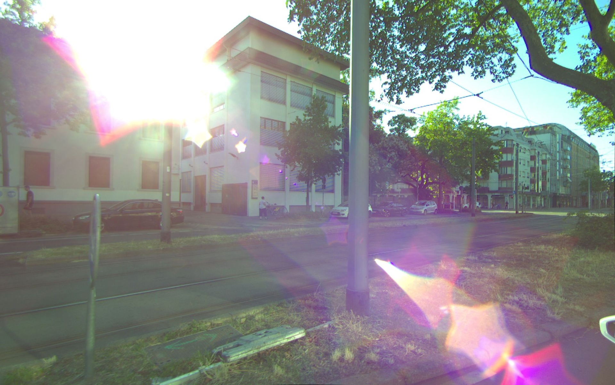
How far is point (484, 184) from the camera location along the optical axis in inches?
2751

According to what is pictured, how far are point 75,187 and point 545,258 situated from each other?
2187cm

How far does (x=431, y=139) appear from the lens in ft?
125

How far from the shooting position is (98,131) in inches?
743

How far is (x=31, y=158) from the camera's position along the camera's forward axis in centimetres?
1693

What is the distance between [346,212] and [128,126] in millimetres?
20647

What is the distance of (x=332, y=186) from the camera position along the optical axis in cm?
3254

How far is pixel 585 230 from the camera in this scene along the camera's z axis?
8.75 m

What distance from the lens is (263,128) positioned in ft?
88.6

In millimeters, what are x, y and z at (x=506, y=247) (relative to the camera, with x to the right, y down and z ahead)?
(5250, 1344, 8410)

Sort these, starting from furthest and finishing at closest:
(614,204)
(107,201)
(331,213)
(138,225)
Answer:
(331,213), (107,201), (138,225), (614,204)

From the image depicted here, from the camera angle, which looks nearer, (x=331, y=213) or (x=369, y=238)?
(x=369, y=238)

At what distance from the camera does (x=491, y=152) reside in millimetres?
43671

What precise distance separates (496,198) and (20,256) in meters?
83.4

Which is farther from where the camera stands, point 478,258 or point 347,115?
point 478,258

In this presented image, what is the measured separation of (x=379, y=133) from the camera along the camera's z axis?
36352mm

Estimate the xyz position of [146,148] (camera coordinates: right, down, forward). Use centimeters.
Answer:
(-1072, -294, 2068)

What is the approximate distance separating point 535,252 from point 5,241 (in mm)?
15449

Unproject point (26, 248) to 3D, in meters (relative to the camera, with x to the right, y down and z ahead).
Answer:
(-7.97, 1.45, 8.85)

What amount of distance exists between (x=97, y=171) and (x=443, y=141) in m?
32.8

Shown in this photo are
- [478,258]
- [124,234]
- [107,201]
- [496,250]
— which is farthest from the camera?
[107,201]

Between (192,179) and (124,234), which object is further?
(192,179)

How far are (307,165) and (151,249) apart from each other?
16.1 m
